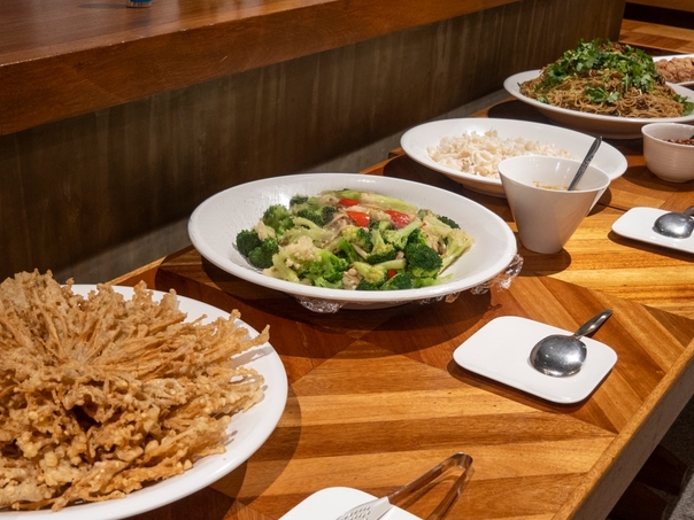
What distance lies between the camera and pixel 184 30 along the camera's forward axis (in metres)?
1.51

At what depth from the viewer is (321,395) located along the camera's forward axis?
128cm

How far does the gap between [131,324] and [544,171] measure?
3.45 ft

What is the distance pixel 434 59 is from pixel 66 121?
1274 millimetres

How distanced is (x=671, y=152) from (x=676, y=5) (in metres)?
3.71

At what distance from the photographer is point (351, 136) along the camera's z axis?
230 centimetres

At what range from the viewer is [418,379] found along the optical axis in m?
1.33

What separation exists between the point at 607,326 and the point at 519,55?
67.1 inches

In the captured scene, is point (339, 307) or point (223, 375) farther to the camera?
point (339, 307)

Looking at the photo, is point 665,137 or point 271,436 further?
point 665,137

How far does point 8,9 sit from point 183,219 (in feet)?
1.60

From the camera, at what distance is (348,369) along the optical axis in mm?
1352

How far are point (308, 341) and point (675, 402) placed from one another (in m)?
0.61

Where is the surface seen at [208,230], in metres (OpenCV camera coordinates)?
(-0.23, -0.05, 1.55)

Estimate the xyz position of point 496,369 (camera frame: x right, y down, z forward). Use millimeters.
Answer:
(221, 161, 1338)

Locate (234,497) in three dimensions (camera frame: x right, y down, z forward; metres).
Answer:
(-0.13, 0.28, 1.06)

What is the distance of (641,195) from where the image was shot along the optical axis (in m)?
2.12

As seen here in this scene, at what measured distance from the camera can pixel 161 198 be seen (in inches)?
69.1

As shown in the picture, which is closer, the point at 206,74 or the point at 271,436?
the point at 271,436

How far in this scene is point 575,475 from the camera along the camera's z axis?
114 centimetres

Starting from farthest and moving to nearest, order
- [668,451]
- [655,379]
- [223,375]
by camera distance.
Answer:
[668,451] > [655,379] > [223,375]

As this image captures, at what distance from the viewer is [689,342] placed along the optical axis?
1475 millimetres

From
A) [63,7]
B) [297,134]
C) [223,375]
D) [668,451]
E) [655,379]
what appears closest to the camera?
[223,375]
